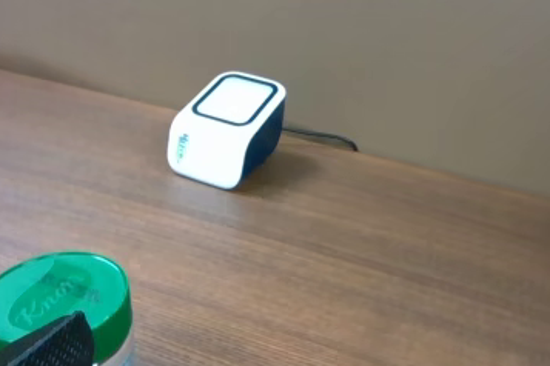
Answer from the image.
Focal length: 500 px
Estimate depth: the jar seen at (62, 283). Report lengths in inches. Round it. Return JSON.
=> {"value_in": 10}
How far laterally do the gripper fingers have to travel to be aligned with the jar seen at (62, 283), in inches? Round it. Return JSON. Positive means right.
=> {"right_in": -5}
